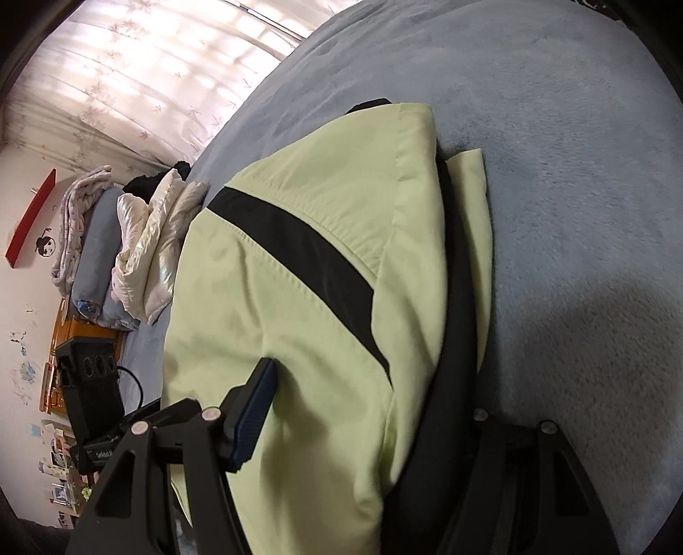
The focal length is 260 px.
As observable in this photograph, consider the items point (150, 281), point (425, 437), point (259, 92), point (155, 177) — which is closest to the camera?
point (425, 437)

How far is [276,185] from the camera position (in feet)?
0.457

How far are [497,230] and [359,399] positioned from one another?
81 mm

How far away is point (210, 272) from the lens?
0.164 m

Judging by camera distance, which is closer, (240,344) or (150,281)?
(240,344)

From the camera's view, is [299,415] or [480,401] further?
[299,415]

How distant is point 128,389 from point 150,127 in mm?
1338

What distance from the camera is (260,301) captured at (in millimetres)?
128

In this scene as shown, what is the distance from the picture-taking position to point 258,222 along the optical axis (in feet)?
0.462

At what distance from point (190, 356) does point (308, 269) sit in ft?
0.414

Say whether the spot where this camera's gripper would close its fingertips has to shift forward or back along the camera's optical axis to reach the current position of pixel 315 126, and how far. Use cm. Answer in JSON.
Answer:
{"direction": "forward", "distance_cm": 10.9}

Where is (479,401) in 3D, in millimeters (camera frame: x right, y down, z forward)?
(45, 36, 73)

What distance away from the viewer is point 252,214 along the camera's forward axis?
0.147m

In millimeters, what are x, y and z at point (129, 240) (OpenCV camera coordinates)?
(-455, -113, 411)

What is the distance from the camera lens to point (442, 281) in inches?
3.07

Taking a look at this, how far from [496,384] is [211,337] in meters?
0.155

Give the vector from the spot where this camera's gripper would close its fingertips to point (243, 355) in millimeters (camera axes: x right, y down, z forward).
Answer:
(-55, -2, 3)

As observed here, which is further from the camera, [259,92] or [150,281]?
[259,92]

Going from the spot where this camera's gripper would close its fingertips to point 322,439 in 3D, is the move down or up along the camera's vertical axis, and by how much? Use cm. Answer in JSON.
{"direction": "down", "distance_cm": 2.2}

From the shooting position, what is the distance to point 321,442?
0.093m

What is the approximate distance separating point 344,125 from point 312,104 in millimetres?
234

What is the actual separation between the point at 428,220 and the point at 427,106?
2.45 inches

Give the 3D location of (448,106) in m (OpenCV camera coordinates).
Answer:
(0.065, -0.115, 0.121)

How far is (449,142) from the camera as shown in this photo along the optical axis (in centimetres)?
11.3

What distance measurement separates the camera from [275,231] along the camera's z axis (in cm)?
12.9

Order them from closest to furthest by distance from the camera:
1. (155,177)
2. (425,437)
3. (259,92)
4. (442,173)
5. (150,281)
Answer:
1. (425,437)
2. (442,173)
3. (150,281)
4. (259,92)
5. (155,177)

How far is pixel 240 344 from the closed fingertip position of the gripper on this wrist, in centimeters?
5.8
